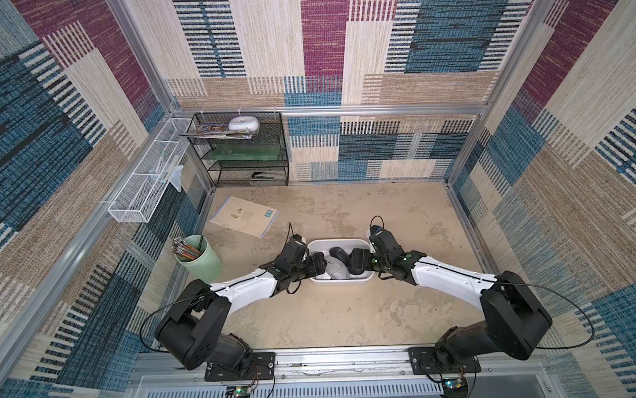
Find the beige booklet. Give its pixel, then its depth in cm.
(248, 218), 109.7 cm
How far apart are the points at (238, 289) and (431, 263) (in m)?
0.440
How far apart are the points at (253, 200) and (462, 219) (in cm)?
95.2
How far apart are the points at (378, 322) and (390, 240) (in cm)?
32.0
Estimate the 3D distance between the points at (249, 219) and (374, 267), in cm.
58.8
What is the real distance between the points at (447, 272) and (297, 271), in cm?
40.5
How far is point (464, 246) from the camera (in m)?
1.007
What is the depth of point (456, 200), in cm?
121.3
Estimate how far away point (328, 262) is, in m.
0.889
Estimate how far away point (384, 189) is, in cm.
120.4
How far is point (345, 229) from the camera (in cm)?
106.3
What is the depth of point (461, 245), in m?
1.003
